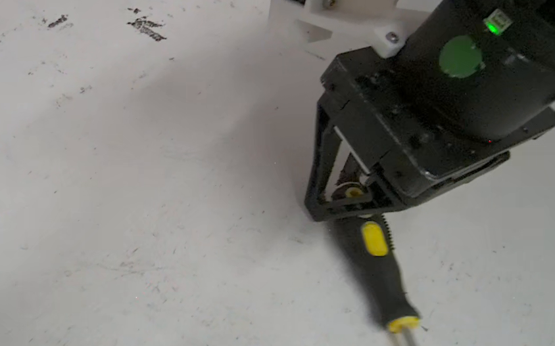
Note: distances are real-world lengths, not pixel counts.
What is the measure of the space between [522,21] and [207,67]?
0.835ft

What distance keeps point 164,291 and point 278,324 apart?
64mm

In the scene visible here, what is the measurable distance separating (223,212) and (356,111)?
0.111 metres

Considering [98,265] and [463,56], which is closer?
[463,56]

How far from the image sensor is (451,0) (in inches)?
8.10

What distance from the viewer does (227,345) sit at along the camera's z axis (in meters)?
0.231

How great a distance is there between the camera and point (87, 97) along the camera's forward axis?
1.115 ft

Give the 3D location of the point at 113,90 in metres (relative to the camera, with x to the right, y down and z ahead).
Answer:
(-0.136, -0.065, 0.351)

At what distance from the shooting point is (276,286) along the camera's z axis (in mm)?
261

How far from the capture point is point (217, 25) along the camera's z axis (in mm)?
442

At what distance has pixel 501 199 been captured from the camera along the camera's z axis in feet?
1.128

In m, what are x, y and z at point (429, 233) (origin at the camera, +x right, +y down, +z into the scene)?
(0.086, 0.036, 0.312)

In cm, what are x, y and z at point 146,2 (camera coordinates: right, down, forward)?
(-13.8, -16.8, 45.4)

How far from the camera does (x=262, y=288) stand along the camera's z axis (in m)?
0.258

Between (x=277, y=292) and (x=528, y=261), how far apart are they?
149 mm

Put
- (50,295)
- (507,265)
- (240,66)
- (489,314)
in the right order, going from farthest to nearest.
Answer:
1. (240,66)
2. (507,265)
3. (489,314)
4. (50,295)

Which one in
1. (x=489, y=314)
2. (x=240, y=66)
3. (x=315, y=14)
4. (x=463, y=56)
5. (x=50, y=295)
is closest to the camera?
(x=463, y=56)

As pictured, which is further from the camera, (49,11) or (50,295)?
(49,11)

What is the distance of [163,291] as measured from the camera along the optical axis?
24.2 cm

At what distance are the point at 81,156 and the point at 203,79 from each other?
0.424 feet

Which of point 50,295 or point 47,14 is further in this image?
point 47,14

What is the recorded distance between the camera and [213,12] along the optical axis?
1.500ft

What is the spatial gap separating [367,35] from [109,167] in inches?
6.92
